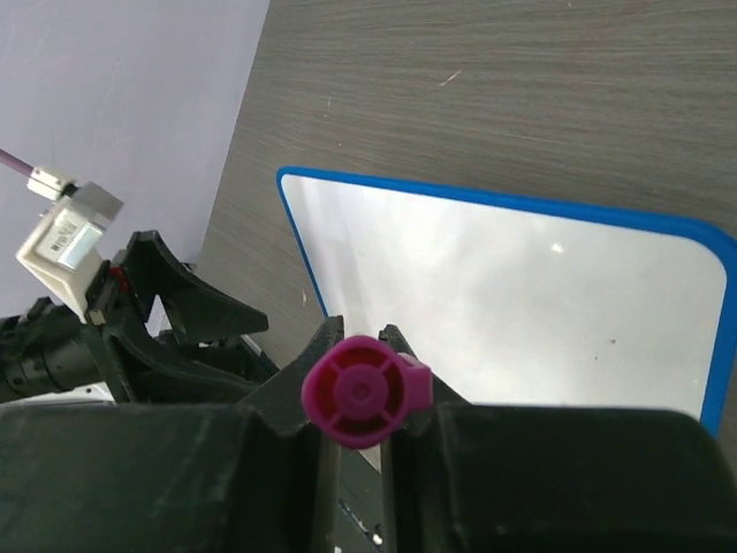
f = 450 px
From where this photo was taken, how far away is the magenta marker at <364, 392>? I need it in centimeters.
The magenta marker at <364, 392> sits about 7.2 cm away.

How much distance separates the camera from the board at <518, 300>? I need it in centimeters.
22.7 cm, roughly.

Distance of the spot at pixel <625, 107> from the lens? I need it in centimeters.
It's roughly 30.8 cm from the lens.

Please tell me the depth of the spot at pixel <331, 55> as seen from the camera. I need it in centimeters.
That's 56.3 cm.

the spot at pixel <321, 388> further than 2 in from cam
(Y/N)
Y

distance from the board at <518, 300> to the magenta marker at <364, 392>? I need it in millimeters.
approx 173 mm

